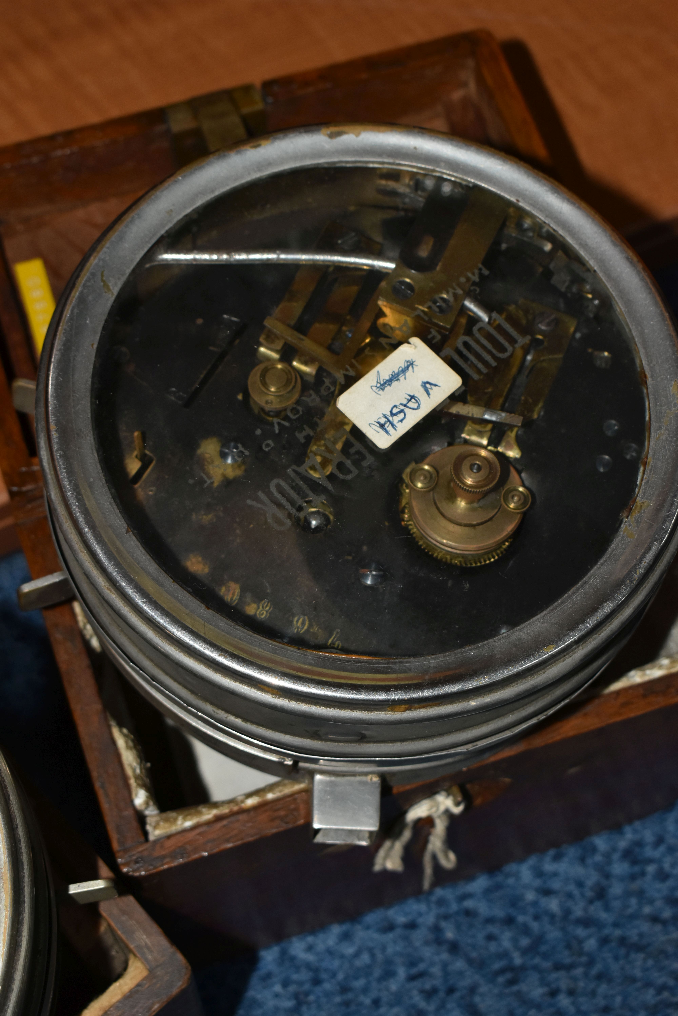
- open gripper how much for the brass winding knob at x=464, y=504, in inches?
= 1.0
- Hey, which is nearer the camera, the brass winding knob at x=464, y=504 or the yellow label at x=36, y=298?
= brass winding knob
